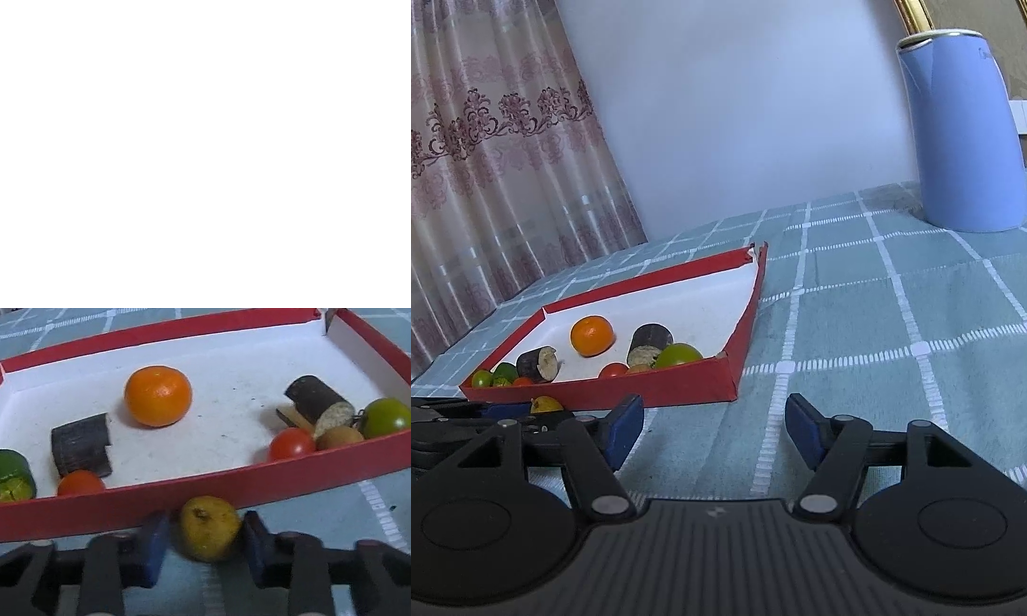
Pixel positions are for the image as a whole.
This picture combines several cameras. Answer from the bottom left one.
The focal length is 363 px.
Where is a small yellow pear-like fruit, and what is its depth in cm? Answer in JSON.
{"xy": [208, 527], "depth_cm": 13.7}
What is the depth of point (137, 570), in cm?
9.6
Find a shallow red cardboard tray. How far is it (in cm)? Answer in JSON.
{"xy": [314, 469], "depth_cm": 16.4}
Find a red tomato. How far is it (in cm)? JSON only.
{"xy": [290, 445], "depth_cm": 18.0}
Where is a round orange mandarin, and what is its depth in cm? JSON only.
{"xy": [158, 396], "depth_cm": 22.0}
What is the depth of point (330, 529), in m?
0.162
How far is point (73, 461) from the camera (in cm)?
17.8
